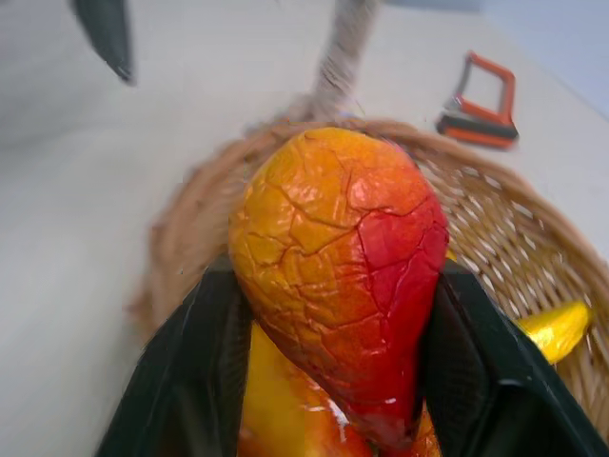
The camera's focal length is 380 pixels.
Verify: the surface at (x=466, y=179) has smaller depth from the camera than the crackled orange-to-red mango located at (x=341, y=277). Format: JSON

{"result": false}

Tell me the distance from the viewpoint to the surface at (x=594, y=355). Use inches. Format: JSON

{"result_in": 6.5}

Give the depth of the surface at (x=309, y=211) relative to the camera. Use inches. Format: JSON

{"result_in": 2.7}

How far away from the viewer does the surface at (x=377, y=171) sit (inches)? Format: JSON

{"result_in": 2.9}

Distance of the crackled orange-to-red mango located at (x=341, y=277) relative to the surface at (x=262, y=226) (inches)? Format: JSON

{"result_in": 0.7}

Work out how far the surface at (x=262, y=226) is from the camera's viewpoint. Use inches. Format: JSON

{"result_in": 2.8}

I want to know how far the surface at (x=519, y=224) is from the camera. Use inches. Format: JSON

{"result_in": 7.7}

